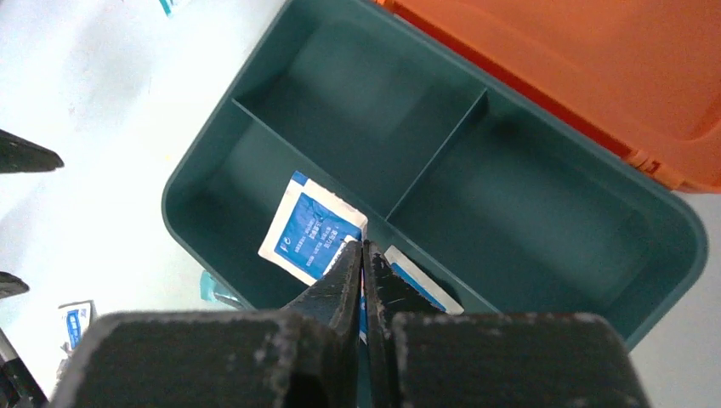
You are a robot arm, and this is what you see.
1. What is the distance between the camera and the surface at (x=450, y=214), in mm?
183 mm.
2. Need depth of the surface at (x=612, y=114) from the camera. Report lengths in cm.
16.0 cm.
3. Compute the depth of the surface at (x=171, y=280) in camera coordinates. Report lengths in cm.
34.9 cm.
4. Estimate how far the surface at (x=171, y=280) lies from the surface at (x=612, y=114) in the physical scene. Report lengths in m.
0.367 m.
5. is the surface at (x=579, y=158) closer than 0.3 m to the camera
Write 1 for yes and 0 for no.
1
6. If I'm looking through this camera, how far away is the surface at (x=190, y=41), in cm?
35.2 cm.
